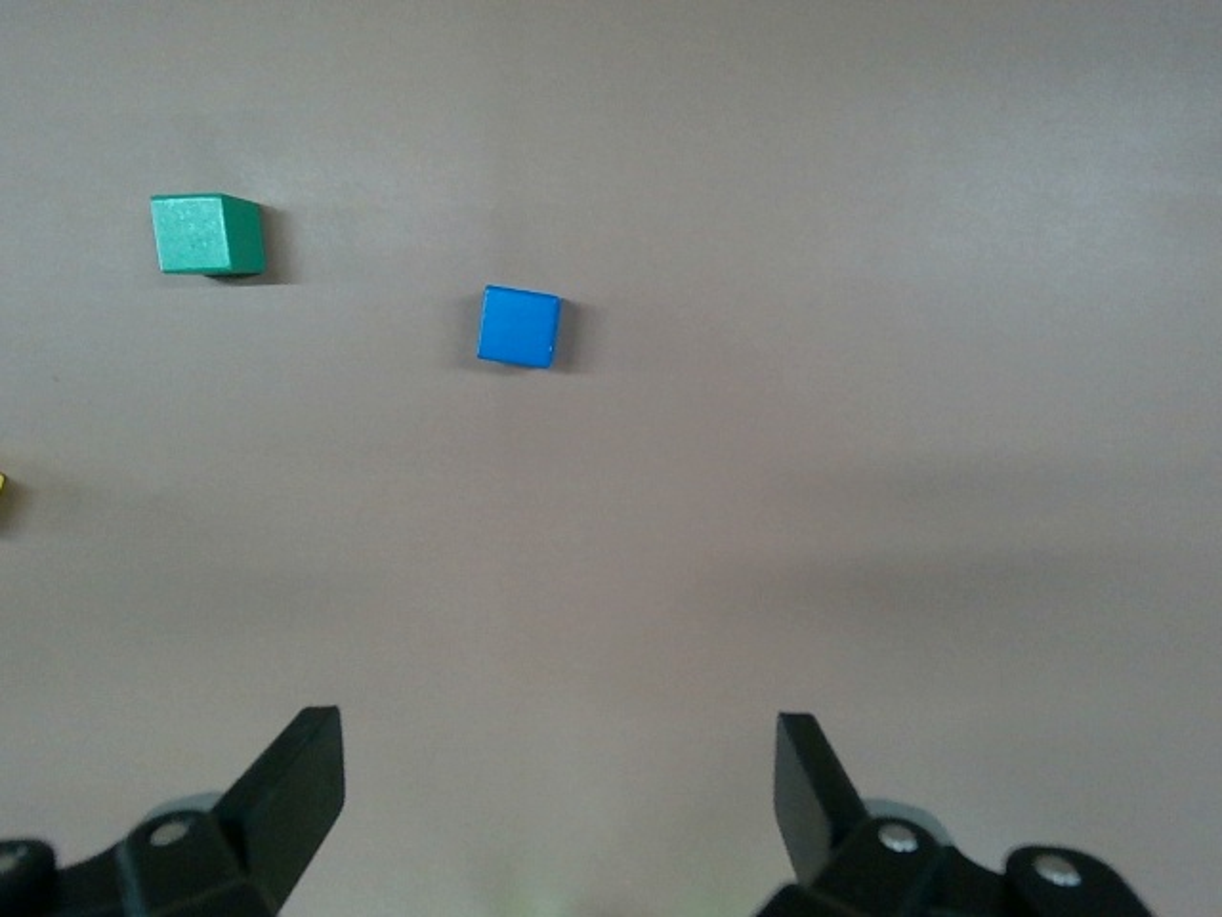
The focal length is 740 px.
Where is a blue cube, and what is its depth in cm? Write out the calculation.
Pixel: (520, 325)
Edge pixels: (482, 322), (556, 332)
Apparent size = √((556 - 482)² + (332 - 322)²) = 75 px
Physical size ≈ 5.0 cm
Distance = focal length × physical size / apparent size = 740 × 5.0 / 75 = 49.3 cm
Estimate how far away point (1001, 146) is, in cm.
51.9
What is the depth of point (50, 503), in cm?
57.5
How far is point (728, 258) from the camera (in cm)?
53.6
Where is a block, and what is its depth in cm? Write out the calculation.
Pixel: (210, 234)
Edge pixels: (206, 193), (209, 273)
Apparent size = √((209 - 206)² + (273 - 193)²) = 80 px
Physical size ≈ 5.2 cm
Distance = focal length × physical size / apparent size = 740 × 5.2 / 80 = 48.1 cm
